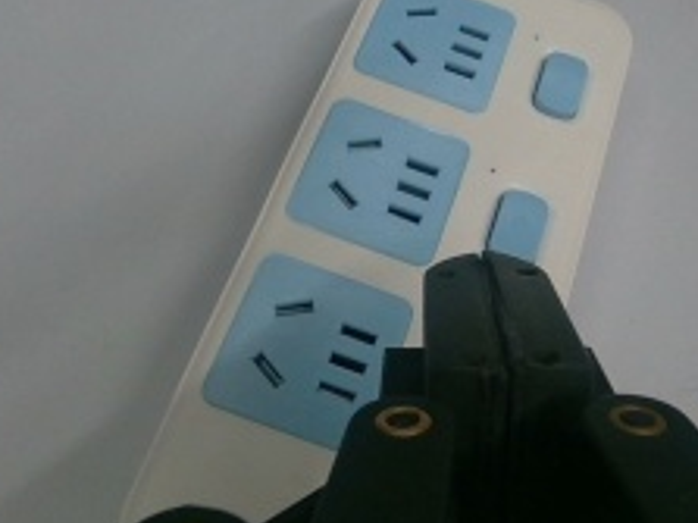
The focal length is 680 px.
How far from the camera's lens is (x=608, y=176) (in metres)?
0.192

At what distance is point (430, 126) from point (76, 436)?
0.357ft

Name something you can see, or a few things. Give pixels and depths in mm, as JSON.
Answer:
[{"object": "power strip", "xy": [380, 205], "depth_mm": 152}, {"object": "blue switch button", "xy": [518, 223], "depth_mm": 152}]

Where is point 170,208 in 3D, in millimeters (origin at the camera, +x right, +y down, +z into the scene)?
(-46, -14, 183)

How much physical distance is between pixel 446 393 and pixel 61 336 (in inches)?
4.78

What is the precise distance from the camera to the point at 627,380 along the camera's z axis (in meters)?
0.171

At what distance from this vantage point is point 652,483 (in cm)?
5.9

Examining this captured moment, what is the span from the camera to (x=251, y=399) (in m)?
0.137

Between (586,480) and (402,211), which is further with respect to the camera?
(402,211)

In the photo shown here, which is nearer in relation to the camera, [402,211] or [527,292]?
[527,292]

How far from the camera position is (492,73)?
16.6cm

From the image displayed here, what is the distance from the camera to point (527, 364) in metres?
0.078

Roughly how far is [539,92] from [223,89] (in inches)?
3.48

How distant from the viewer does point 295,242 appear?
149 mm

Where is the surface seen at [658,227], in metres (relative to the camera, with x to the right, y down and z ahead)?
(0.089, -0.010, 0.187)

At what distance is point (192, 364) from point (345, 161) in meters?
0.056

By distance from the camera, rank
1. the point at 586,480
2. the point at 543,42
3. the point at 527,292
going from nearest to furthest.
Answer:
the point at 586,480, the point at 527,292, the point at 543,42

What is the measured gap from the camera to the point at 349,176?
15.5cm
